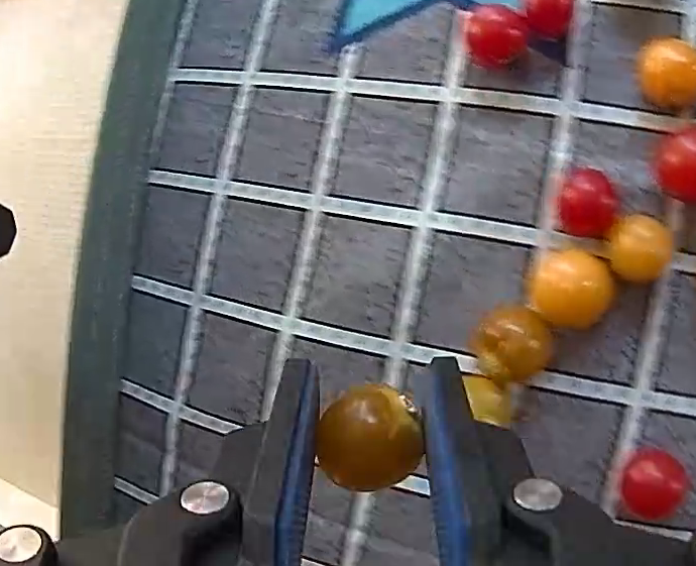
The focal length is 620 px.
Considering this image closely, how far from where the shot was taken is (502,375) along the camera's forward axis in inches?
6.98

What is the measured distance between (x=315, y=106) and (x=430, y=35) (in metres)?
0.049

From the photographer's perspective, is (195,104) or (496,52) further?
(195,104)

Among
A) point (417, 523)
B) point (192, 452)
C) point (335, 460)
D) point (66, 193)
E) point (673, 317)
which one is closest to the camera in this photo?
point (335, 460)

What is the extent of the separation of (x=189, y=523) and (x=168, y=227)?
0.179 m

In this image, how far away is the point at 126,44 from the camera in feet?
0.690

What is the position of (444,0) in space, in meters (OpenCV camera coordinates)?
(0.034, -0.100, 0.202)

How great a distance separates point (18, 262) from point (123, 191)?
0.280 ft

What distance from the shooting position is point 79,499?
0.711 feet

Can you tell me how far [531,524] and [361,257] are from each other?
0.466ft

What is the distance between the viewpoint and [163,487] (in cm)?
23.4

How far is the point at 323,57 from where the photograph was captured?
218 mm

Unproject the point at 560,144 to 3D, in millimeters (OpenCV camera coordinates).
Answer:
(68, -43, 187)

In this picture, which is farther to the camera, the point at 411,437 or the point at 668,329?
the point at 668,329

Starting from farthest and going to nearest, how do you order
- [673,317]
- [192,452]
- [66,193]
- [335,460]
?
[66,193] → [192,452] → [673,317] → [335,460]

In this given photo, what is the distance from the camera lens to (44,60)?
269 millimetres

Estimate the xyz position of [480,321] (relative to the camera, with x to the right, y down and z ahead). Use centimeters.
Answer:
(4.2, 1.2, 19.4)

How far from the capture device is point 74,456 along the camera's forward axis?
0.212 meters

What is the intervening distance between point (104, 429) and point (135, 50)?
0.485ft

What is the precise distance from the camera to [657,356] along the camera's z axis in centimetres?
17.4

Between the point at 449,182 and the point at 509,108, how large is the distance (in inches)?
1.25

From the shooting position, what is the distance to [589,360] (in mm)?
182
